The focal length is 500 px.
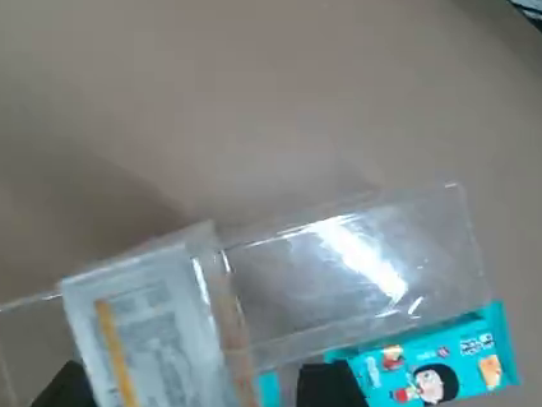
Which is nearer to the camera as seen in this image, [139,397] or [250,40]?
[139,397]

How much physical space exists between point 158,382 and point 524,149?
429 millimetres

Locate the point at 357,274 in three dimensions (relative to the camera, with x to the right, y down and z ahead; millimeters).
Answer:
(51, 43, 296)

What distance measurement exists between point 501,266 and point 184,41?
347mm

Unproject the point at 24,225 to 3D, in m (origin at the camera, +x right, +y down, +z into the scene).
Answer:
(-0.216, 0.019, 0.418)

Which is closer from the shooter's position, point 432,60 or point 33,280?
point 33,280

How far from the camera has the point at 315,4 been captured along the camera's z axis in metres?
0.44

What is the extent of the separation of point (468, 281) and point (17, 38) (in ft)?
1.32

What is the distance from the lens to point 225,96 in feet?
1.42

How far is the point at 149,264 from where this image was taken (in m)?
0.13

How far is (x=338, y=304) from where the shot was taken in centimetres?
29.7

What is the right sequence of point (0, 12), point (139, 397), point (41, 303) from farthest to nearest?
1. point (0, 12)
2. point (41, 303)
3. point (139, 397)

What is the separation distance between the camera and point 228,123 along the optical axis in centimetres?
43.3

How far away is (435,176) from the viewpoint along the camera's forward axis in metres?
0.45

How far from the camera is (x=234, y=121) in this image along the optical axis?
0.43 meters

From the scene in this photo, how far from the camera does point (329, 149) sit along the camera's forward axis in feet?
1.45

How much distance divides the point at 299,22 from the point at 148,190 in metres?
0.20

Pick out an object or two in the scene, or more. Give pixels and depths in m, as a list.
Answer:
- cookies (166, 393): 0.127 m
